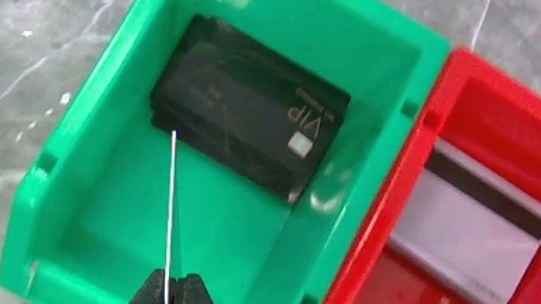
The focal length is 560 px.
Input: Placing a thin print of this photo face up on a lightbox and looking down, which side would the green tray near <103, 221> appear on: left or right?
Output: left
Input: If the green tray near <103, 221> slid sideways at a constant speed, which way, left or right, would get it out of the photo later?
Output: right
